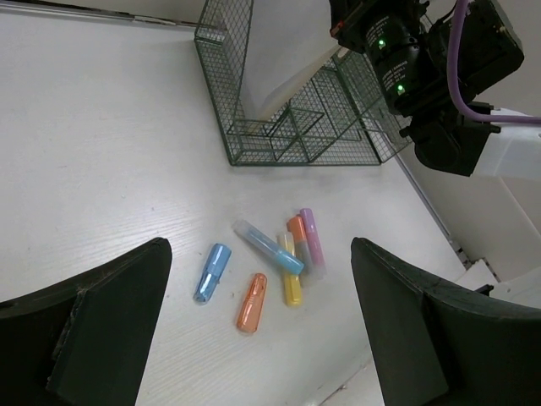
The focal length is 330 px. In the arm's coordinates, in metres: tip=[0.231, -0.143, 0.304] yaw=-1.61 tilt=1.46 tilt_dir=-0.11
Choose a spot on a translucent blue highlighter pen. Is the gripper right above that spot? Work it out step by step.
Translucent blue highlighter pen: pixel (243, 227)
Going straight down, the gripper lands at: (145, 344)
Offset right in the image ≈ 0.109 m
Offset up in the image ≈ 0.172 m
Image right, in the arm's axes = (cos(yaw), sin(yaw)) = (cos(-1.61), sin(-1.61)) = (-0.039, -0.999)
Image up, in the arm's axes = (-sin(yaw), cos(yaw)) = (0.999, -0.039)
Move = offset right × image right + offset up × image up = 0.109 × (-0.039, -0.999) + 0.172 × (0.999, -0.039) = (0.168, -0.116) m
New position = tip + move = (0.231, -0.143) + (0.168, -0.116) = (0.399, -0.259) m
Length of the move = √(0.168² + (-0.116)²) = 0.204 m
Lined up (within 0.02 m)? 0.204 ≥ 0.02, so no
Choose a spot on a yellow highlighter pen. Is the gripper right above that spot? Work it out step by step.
Yellow highlighter pen: pixel (292, 282)
Going straight down, the gripper lands at: (145, 344)
Offset right in the image ≈ 0.191 m
Offset up in the image ≈ 0.099 m
Image right, in the arm's axes = (cos(yaw), sin(yaw)) = (cos(-1.61), sin(-1.61)) = (-0.039, -0.999)
Image up, in the arm's axes = (-sin(yaw), cos(yaw)) = (0.999, -0.039)
Move = offset right × image right + offset up × image up = 0.191 × (-0.039, -0.999) + 0.099 × (0.999, -0.039) = (0.091, -0.195) m
New position = tip + move = (0.231, -0.143) + (0.091, -0.195) = (0.322, -0.338) m
Length of the move = √(0.091² + (-0.195)²) = 0.215 m
Lined up (within 0.02 m)? 0.215 ≥ 0.02, so no
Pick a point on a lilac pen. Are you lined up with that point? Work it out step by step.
Lilac pen: pixel (318, 270)
Going straight down, the gripper lands at: (145, 344)
Offset right in the image ≈ 0.245 m
Offset up in the image ≈ 0.130 m
Image right, in the arm's axes = (cos(yaw), sin(yaw)) = (cos(-1.61), sin(-1.61)) = (-0.039, -0.999)
Image up, in the arm's axes = (-sin(yaw), cos(yaw)) = (0.999, -0.039)
Move = offset right × image right + offset up × image up = 0.245 × (-0.039, -0.999) + 0.130 × (0.999, -0.039) = (0.120, -0.250) m
New position = tip + move = (0.231, -0.143) + (0.120, -0.250) = (0.351, -0.393) m
Length of the move = √(0.120² + (-0.250)²) = 0.277 m
Lined up (within 0.02 m)? 0.277 ≥ 0.02, so no
